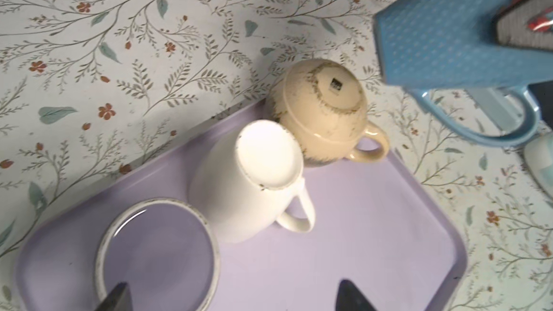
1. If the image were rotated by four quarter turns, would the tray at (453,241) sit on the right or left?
Right
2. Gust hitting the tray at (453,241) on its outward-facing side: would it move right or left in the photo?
Left
